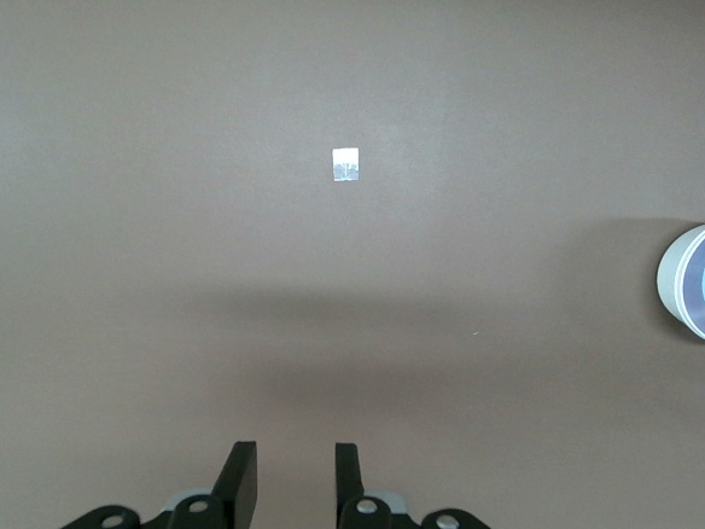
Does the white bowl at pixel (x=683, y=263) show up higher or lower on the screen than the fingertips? higher
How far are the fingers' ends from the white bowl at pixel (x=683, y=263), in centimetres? 43.8
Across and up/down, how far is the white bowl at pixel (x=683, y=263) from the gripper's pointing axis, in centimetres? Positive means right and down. 34.0, -6.5
